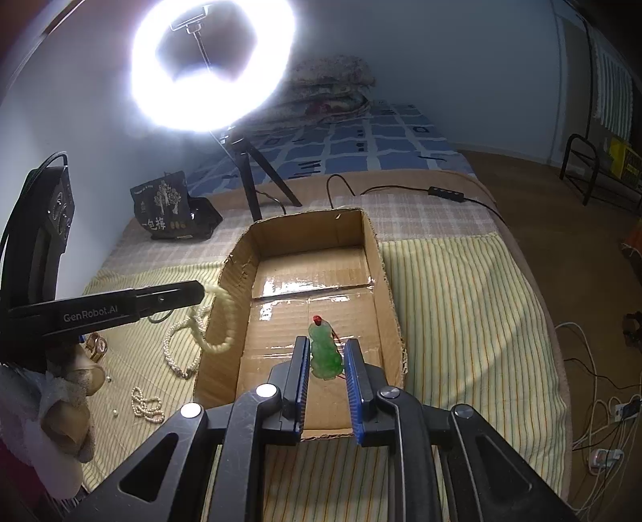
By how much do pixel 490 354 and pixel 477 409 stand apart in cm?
6.1

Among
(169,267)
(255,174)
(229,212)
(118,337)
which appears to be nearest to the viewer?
(118,337)

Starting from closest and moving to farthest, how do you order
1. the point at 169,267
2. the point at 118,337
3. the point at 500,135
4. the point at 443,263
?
1. the point at 443,263
2. the point at 118,337
3. the point at 169,267
4. the point at 500,135

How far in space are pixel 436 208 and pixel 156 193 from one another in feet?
1.825

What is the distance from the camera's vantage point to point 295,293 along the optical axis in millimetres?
310

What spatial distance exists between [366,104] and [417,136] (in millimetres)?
336

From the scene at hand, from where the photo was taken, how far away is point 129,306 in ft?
0.308

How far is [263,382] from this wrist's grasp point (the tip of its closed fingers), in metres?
0.145

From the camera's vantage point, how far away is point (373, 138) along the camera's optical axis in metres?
0.724

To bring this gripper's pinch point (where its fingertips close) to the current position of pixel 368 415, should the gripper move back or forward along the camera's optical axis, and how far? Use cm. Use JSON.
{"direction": "back", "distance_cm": 5.9}

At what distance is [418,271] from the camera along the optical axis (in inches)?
11.80

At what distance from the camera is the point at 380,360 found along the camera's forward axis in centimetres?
23.1

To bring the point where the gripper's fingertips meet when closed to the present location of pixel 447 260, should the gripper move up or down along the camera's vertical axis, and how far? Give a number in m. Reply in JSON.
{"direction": "up", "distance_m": 0.062}

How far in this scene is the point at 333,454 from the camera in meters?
0.184

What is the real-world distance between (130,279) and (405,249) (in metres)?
0.539

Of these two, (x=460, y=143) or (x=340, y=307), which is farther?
(x=460, y=143)

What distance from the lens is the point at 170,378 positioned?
26.1cm

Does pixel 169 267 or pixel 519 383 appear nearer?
pixel 519 383

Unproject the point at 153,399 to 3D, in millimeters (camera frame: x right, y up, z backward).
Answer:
(-222, -158, -242)

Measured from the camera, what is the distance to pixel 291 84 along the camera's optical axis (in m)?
0.806

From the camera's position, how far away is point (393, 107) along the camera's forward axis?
109.2 cm

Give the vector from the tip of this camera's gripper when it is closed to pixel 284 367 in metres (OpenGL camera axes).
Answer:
(-0.016, 0.001, 0.034)

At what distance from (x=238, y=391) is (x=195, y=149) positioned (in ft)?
3.526

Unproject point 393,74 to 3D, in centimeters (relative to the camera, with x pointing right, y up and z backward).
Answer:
(41.6, 120.3, -103.7)

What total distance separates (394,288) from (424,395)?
0.133 meters

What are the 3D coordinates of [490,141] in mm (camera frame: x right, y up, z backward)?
(1160, 950, -1207)

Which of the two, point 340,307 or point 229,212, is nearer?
point 340,307
